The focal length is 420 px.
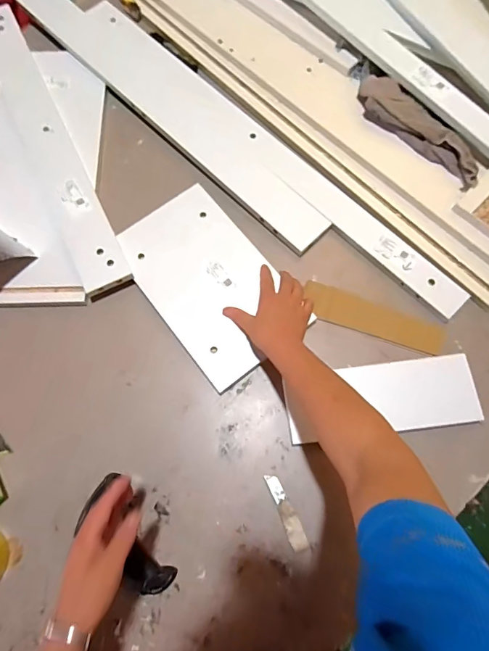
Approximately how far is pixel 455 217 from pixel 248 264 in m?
0.337

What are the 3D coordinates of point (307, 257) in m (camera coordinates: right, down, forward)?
(0.103, -0.111, 0.691)

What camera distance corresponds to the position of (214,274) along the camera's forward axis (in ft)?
2.216

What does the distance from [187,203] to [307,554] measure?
564 millimetres

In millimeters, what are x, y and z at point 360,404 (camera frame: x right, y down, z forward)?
(129, 87, 467)

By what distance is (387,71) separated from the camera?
2.348 ft

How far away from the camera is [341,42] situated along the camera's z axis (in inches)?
29.43

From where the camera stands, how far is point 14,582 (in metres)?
0.551

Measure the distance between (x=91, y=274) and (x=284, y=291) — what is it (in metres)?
0.299

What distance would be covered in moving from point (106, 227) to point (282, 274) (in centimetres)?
29.4

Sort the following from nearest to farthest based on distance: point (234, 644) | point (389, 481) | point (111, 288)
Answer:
point (389, 481) < point (234, 644) < point (111, 288)

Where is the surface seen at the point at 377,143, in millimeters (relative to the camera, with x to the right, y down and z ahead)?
(229, -312, 723)

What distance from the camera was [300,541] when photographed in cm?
56.4

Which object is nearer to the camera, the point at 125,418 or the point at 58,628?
the point at 58,628

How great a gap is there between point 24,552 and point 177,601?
8.49 inches

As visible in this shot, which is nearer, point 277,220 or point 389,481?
point 389,481

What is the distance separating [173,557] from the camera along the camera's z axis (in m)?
0.564

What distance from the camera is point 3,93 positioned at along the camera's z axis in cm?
77.0

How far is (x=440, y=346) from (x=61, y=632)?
0.585m

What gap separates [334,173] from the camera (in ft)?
2.367

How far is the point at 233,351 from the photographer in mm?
636

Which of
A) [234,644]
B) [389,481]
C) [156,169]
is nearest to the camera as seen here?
[389,481]

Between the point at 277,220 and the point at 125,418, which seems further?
the point at 277,220
